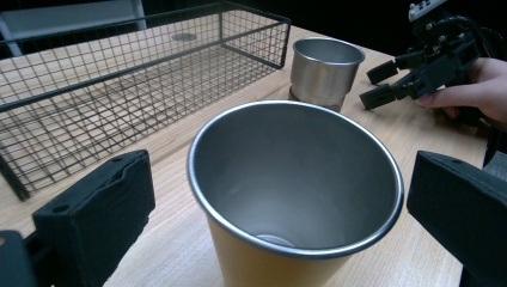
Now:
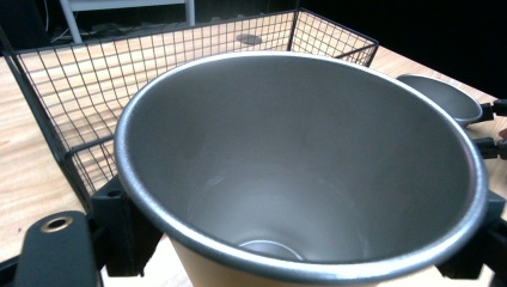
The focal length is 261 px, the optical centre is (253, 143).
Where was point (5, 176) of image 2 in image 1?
out of view
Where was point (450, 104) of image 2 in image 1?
[346, 58]
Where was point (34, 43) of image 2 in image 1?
out of view
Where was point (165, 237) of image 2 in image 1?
hidden
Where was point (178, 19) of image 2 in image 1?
hidden
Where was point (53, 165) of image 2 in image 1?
out of view
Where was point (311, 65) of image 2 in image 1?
moved
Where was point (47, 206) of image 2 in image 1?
out of view
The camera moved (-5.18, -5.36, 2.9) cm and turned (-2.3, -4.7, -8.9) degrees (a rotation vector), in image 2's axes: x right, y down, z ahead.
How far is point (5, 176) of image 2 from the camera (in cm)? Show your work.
Same point in image 1: out of view, so can't triangulate
Depth by eye: about 21.6 cm
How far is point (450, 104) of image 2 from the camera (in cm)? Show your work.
Same point in image 1: (346, 58)
Lens distortion: small
With the camera's turn undone = (346, 58) rotated by (2.3, 4.7, 8.9) degrees = (386, 61)
Disparity in x = 386 - 450 = -64 px
Pixels from centre = 386 - 253 = 133 px
Depth = (focal length * move right - pixels from centre * move ahead) / disparity = (261 * (-5.18) - 133 * 2.9) / (-64) = (-1351.98 - 385.7) / (-64) = -1737.68 / (-64) = 27.2 cm
